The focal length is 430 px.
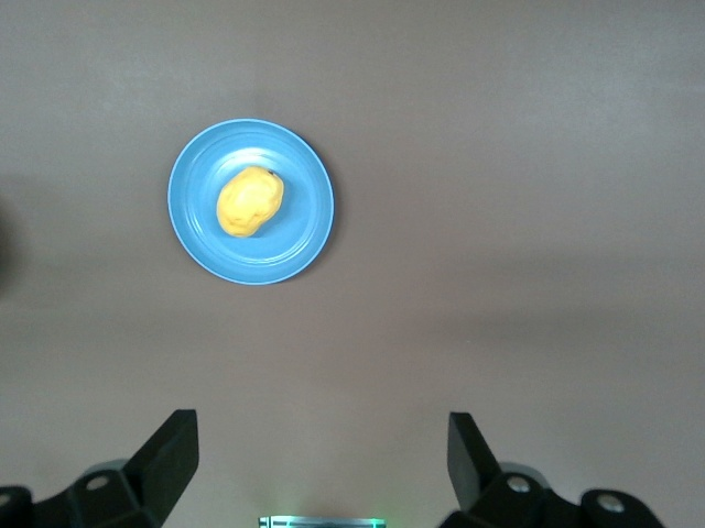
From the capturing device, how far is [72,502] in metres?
0.100

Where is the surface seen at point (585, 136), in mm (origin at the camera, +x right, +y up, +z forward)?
(276, 155, 507)

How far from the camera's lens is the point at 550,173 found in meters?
0.518

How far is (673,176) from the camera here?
51.5cm

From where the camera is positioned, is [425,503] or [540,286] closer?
[540,286]

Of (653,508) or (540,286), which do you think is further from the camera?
(653,508)

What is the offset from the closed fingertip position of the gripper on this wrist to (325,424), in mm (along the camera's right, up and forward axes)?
(-31, -164, 436)

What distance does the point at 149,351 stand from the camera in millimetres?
582

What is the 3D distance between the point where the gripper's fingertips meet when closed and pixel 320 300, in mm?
398

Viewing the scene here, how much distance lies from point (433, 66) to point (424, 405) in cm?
43.6

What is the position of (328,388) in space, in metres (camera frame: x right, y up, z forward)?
(-0.037, -0.170, 0.587)

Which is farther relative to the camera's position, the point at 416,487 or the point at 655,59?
the point at 416,487

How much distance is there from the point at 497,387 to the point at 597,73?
0.411 m

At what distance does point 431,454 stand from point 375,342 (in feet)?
0.622

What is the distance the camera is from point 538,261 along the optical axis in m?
0.542

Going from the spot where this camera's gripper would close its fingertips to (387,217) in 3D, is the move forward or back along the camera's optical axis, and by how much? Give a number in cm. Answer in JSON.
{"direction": "forward", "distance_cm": 37.0}

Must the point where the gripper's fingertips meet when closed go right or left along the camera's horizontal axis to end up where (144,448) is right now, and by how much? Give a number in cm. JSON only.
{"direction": "left", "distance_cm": 5.0}

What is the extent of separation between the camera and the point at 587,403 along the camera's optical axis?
0.583m

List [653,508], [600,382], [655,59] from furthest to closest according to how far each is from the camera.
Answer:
1. [653,508]
2. [600,382]
3. [655,59]

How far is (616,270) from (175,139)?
22.70 inches

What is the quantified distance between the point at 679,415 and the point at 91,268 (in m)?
0.821

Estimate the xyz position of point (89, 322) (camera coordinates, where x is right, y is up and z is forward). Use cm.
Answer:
(-36.1, -7.8, 57.4)

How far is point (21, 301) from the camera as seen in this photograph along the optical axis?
1.865 ft

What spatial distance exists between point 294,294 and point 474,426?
440 mm

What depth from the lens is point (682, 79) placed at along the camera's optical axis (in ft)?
1.611

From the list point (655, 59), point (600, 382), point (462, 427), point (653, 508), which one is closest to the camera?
point (462, 427)

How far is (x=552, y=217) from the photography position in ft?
1.736
